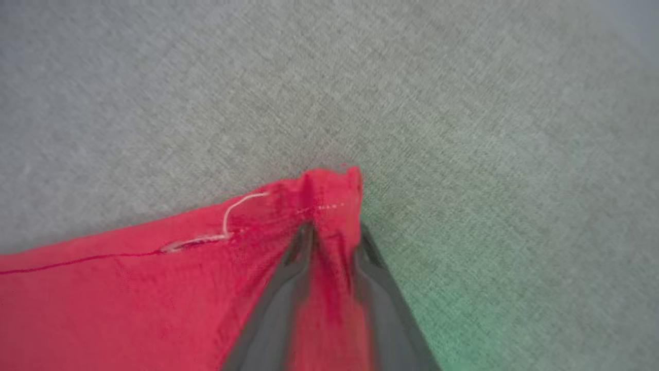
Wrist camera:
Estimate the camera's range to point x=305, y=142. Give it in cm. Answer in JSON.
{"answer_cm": 9.3}
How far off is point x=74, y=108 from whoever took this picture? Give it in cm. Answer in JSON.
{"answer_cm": 9.3}
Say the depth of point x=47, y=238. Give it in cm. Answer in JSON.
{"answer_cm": 9.1}
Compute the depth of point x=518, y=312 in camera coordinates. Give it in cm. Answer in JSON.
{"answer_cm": 9.1}
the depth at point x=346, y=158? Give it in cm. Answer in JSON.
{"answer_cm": 9.3}
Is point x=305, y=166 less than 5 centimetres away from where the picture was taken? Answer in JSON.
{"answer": false}
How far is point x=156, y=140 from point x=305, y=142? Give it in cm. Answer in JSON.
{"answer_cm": 5.5}
